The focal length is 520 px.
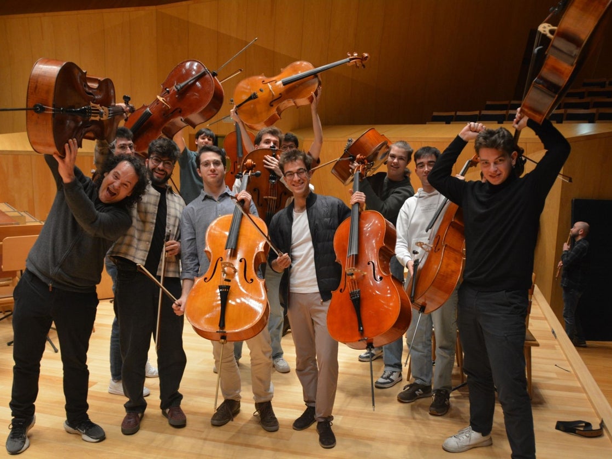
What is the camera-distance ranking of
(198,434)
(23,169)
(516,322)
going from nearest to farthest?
(516,322), (198,434), (23,169)

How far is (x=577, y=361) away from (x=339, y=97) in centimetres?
561

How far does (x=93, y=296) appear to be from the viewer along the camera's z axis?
8.67 ft

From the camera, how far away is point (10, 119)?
8.15 m

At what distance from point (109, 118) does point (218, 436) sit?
5.59 feet

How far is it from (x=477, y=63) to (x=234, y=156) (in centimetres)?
706

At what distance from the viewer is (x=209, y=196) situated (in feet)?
9.43

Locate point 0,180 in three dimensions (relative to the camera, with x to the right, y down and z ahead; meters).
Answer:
(-4.01, -0.64, 6.88)

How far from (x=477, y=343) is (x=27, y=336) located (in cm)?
216

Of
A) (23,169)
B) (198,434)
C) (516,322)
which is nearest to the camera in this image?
(516,322)

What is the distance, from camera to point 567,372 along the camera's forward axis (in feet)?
12.1

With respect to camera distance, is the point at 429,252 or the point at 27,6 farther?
the point at 27,6

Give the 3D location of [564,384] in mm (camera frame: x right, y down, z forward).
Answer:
(1722, 1033, 3490)

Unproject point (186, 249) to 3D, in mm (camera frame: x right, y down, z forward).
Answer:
(-634, 106, 2780)

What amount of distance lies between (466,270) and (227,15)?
6.02 meters

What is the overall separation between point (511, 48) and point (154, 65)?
20.5 feet

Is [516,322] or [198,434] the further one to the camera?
[198,434]

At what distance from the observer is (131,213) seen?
8.73 feet

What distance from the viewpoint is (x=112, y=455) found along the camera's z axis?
258cm

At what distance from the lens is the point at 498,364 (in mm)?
2280

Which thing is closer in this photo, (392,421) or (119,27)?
(392,421)

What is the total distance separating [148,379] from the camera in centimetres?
352

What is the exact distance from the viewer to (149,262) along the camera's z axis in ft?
9.18
